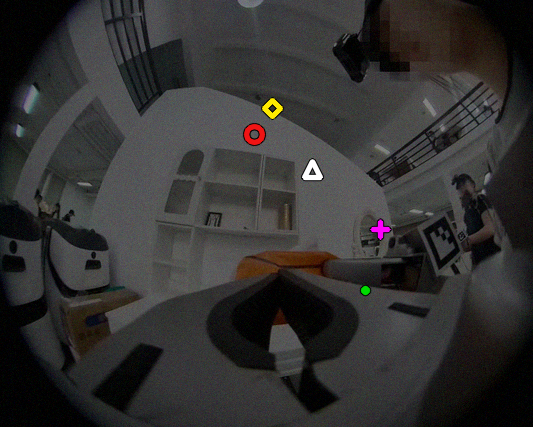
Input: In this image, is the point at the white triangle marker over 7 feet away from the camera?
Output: No.
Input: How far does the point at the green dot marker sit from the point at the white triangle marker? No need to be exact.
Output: Approximately 5 feet.
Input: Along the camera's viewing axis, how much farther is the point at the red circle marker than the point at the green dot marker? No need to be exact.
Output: Estimated 4 feet.
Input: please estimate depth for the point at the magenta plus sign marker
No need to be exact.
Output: The depth is 4 feet.
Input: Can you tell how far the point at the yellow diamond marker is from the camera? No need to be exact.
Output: Its depth is about 11 feet.
